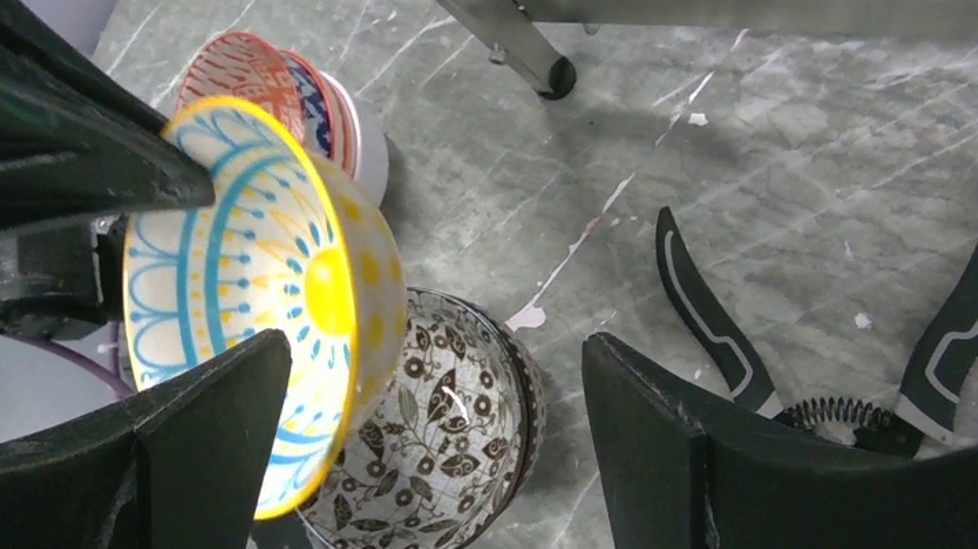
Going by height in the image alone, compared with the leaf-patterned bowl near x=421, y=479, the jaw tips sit higher.
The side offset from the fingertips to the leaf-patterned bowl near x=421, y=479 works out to 13 millimetres left.
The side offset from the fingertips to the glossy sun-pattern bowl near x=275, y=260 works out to 62 millimetres left.
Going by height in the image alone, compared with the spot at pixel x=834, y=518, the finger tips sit higher.
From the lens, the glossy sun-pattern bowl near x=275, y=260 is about 221 millimetres away.
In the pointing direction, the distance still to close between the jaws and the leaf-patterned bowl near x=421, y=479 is 26 millimetres.
